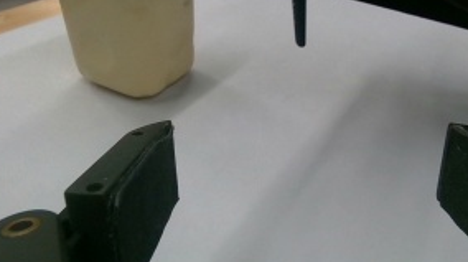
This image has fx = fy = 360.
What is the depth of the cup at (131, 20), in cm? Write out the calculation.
True span ≈ 9.8 cm
Opposite edges: (65, 20), (193, 20)
Span in pixels = 193 - 65 = 128 px
Distance from the camera = focal length * true span / span in pixels = 360 * 9.8 / 128 = 27.6 cm
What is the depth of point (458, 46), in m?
0.465
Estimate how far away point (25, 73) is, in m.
0.320
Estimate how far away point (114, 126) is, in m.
0.281
